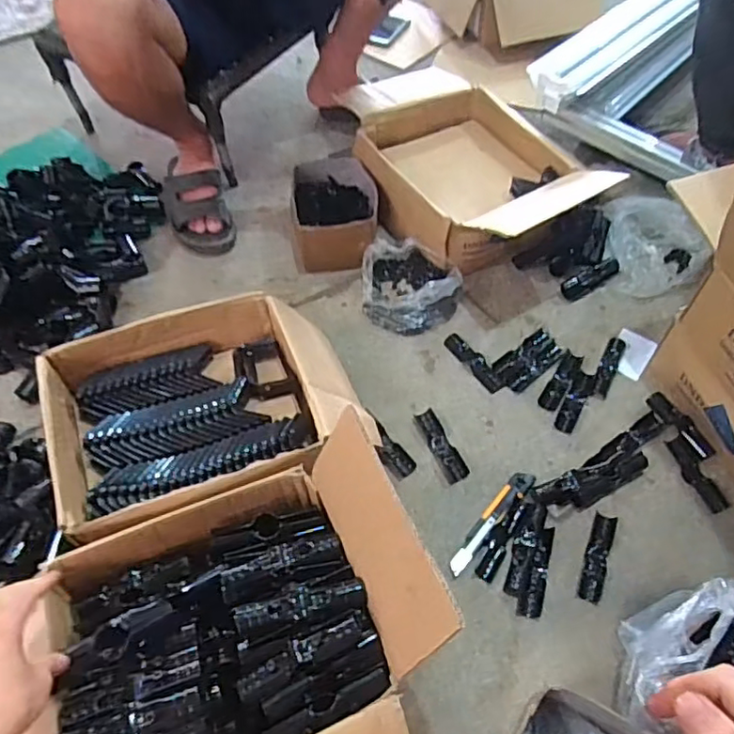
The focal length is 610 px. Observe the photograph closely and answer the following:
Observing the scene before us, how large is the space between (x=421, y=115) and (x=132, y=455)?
2.764ft

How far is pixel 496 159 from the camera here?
120.1cm

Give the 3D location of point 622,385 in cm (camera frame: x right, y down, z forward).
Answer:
(42.9, 3.2, 98.4)

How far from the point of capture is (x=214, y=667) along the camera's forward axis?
634mm

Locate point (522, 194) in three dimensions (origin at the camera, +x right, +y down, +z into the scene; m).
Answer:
(0.283, -0.309, 1.108)

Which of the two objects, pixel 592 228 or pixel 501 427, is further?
pixel 592 228

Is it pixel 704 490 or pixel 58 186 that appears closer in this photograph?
pixel 704 490

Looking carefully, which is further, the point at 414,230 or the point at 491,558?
the point at 414,230

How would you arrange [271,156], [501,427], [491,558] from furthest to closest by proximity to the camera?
[271,156] > [501,427] > [491,558]

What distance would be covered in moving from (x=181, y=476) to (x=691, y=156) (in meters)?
0.988

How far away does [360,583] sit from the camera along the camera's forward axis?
0.644 metres

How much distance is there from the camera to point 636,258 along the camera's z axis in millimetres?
1079

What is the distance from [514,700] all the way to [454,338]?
1.857ft

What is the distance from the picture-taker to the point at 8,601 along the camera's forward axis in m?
0.548

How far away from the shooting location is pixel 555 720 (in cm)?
63.5

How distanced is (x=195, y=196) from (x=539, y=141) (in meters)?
0.655

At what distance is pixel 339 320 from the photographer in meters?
1.083

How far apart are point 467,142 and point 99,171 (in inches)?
29.15

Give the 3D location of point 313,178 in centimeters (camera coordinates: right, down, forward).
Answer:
(-9.6, -35.6, 122.2)

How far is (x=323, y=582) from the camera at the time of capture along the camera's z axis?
65.2 centimetres

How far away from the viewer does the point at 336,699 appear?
59.5cm

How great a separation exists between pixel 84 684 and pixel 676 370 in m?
0.866

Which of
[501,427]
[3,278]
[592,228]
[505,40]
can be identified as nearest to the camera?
[501,427]
